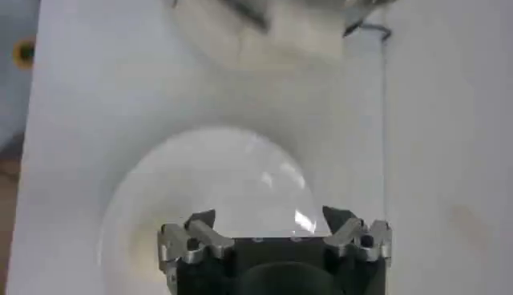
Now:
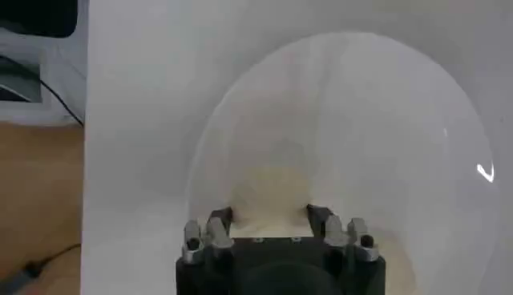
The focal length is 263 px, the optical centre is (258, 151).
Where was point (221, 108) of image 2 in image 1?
[127, 179]
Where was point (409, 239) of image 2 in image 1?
hidden
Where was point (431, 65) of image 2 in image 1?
[271, 147]
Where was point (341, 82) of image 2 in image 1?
[213, 158]
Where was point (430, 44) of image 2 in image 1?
[277, 130]
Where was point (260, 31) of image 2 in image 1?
[159, 123]
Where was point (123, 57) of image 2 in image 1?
[54, 142]
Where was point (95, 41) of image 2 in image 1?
[32, 130]
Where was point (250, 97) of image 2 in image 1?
[149, 171]
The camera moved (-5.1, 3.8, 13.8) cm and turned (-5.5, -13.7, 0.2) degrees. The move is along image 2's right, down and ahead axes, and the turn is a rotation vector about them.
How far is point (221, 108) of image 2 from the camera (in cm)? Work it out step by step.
Match in image 1: (127, 179)
Lens distortion: small
Corrected for the turn = (127, 179) rotated by (5.5, 13.7, -0.2) degrees = (199, 153)
Shift in y = 153 - 108 = 45 px
Pixels from centre = 153 - 151 = 2 px
Depth = (focal length * move down - pixels from centre * move ahead) / shift = (263 * 3.8 - 2 * 13.8) / 45 = (999.4 - 27.6) / 45 = 971.8 / 45 = 21.6 cm
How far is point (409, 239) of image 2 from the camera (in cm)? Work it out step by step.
Match in image 1: hidden, so can't triangulate
Estimated depth ~ 26.7 cm
